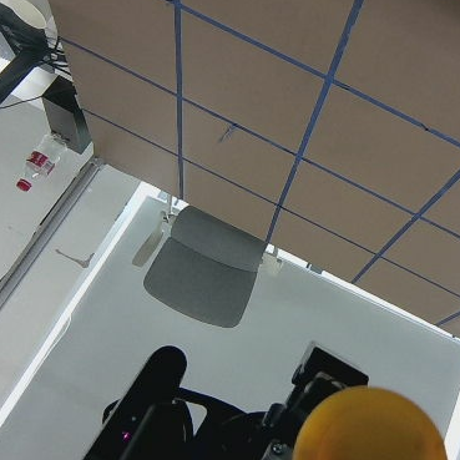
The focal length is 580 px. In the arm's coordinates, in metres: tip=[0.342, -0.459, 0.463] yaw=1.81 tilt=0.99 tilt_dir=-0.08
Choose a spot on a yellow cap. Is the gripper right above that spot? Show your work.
Yellow cap: at (368, 446)
Where the gripper would land: above the image
Error right in the image ~ 0.006 m
Error up in the image ~ -0.030 m
Image right, in the arm's axes = (cos(yaw), sin(yaw)) = (cos(1.81), sin(1.81)) = (-0.237, 0.972)
Image up, in the arm's axes = (-sin(yaw), cos(yaw)) = (-0.972, -0.237)
Move = error right * image right + error up * image up = 0.006 * (-0.237, 0.972) + (-0.030) * (-0.972, -0.237) = (0.028, 0.013) m
Goal = tip + move = (0.342, -0.459) + (0.028, 0.013) = (0.370, -0.446) m
Distance to move = sqrt(0.028**2 + 0.013**2) = 0.031 m
Lined up (within 0.02 m)? 0.031 >= 0.02, so no
